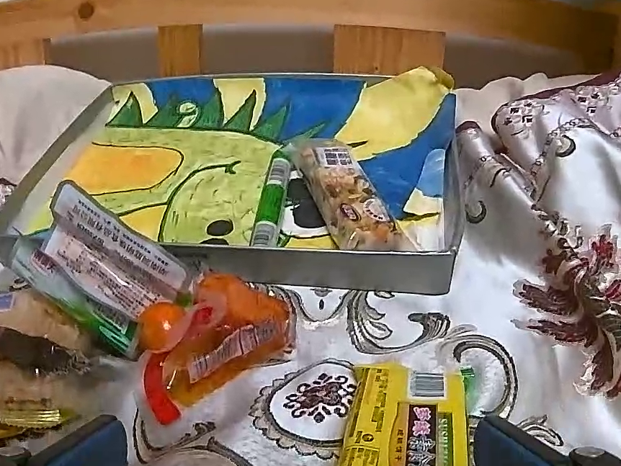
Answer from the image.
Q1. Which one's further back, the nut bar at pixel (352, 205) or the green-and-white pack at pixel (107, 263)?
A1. That would be the nut bar.

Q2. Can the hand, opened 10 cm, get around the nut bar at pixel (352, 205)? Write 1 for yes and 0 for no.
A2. 1

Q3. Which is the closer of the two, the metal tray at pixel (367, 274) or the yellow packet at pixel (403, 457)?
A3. Pretty sure it's the yellow packet.

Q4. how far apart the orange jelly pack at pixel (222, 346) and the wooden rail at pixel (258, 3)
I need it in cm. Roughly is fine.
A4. It's about 39 cm.

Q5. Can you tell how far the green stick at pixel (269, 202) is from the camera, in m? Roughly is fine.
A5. Around 0.38 m.

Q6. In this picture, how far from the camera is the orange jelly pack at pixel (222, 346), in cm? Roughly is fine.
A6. Close to 27 cm.

